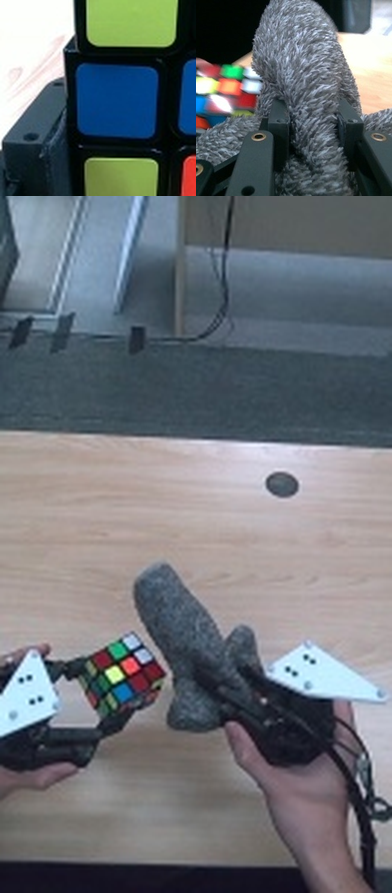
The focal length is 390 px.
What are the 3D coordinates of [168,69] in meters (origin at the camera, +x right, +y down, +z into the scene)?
(0.014, -0.006, 0.076)

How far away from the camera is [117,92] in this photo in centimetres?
7.9

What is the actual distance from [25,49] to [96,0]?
0.28 m

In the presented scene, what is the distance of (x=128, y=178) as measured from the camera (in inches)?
3.41

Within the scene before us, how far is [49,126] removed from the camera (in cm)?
8.0

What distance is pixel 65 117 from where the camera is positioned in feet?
0.28

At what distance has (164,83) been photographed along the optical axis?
77mm

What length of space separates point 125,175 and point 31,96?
217mm

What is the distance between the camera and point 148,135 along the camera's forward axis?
82 millimetres

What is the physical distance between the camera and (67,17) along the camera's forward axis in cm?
37.5

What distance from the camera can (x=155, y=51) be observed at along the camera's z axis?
7.4 centimetres

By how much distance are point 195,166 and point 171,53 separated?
0.03 m

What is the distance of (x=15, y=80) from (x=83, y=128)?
0.24 meters

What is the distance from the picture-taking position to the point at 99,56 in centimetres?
7.7

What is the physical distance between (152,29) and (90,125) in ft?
0.08

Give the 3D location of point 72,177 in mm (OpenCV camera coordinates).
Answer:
(-5, 17, 89)

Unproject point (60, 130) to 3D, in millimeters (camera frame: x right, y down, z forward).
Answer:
(-7, 7, 82)
